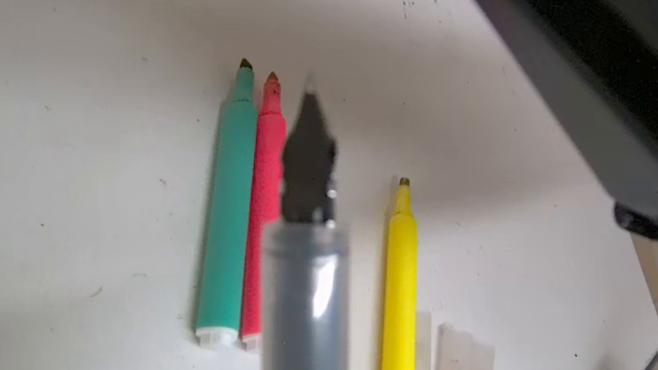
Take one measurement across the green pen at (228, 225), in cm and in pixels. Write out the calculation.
Physical size ≈ 11.8 cm
Edges: (214, 347), (248, 61)
Size in pixels = √((248 − 214)² + (347 − 61)²) = 288 px
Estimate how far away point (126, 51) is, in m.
0.211
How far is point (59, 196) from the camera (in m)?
0.178
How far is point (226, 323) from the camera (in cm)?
19.6
